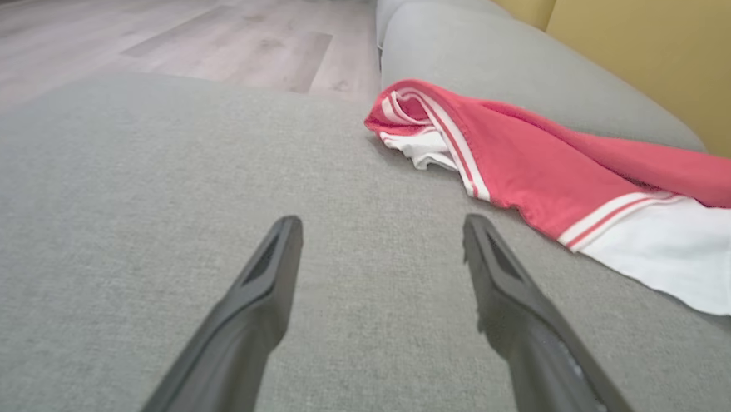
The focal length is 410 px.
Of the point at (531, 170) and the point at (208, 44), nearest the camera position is the point at (531, 170).
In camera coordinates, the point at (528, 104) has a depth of 67 centimeters.
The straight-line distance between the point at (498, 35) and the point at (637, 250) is 93 centimeters.
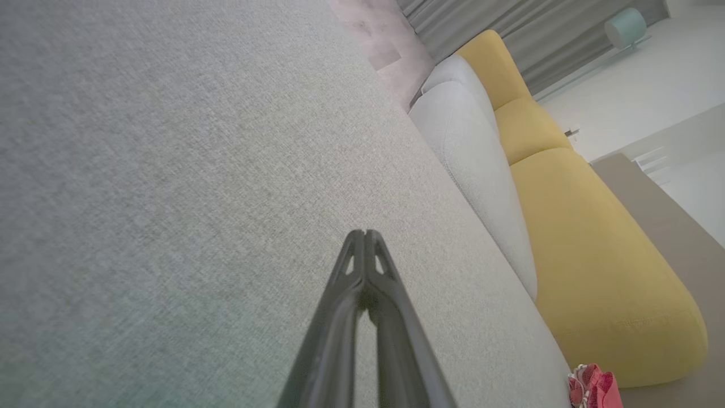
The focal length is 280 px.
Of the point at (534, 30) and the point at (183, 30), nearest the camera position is the point at (183, 30).
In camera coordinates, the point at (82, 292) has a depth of 9 centimeters.
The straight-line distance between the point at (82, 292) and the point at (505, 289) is 43 centimeters.
